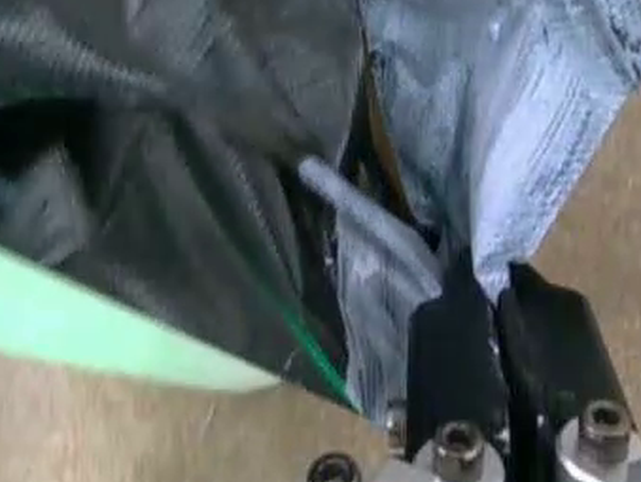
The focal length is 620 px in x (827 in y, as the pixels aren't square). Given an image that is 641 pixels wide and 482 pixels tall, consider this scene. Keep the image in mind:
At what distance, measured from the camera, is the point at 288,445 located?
0.378m

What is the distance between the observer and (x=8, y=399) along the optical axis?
45.3 cm

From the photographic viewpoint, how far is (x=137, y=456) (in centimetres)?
41.1

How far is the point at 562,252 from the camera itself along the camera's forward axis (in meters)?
0.351

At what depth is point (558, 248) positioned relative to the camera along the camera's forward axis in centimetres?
35.2

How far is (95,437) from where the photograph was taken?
0.424 metres

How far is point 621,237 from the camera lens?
0.341 m

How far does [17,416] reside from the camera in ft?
1.466

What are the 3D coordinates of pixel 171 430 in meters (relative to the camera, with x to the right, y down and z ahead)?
(-0.092, 0.090, 0.407)

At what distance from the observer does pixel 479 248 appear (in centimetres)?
12.0
